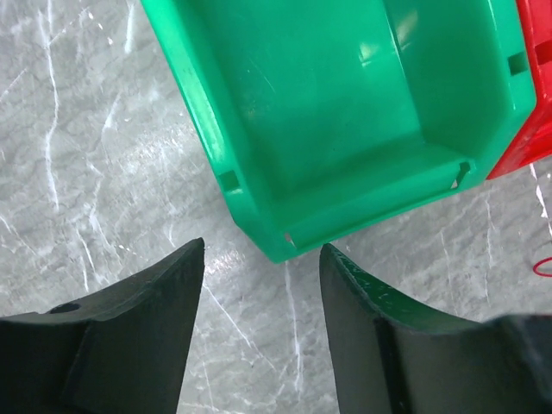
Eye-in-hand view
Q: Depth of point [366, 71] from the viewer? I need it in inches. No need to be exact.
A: approximately 8 inches
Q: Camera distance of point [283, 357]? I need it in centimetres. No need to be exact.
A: approximately 23 centimetres
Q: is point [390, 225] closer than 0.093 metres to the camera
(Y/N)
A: N
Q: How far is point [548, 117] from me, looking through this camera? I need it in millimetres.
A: approximately 138 millimetres
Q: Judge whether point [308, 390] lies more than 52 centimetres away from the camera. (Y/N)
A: N
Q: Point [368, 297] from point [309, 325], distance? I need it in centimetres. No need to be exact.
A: approximately 15 centimetres
